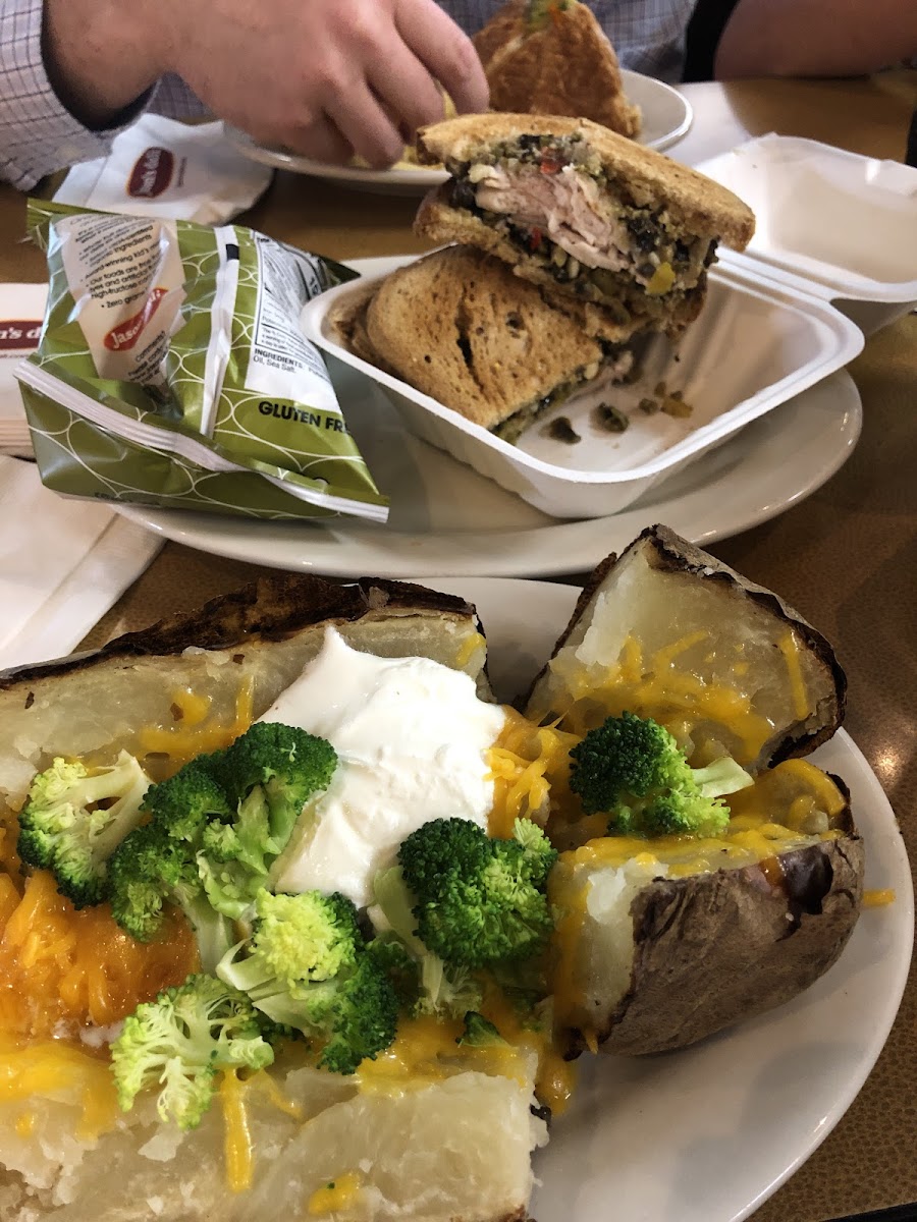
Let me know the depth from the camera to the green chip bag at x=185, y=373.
From the lens, the green chip bag at x=185, y=373 is about 373 millimetres away.

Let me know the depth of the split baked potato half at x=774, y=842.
From the lens, the split baked potato half at x=774, y=842 is about 266 millimetres away.

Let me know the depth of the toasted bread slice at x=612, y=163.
From the lens, the toasted bread slice at x=612, y=163 is about 446 millimetres away.

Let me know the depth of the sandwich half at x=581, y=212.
From the lens, the sandwich half at x=581, y=212 is about 447 millimetres away.

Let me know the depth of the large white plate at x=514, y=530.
From the lens, the large white plate at x=514, y=530 is about 403 millimetres away.

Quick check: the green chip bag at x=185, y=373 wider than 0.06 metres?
yes

